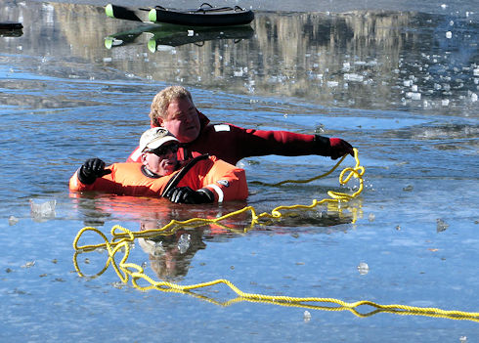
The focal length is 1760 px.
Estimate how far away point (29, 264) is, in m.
9.75
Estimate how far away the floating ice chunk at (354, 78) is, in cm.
2947.5
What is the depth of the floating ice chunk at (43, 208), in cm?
1243.1
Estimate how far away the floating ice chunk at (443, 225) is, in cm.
1189.7
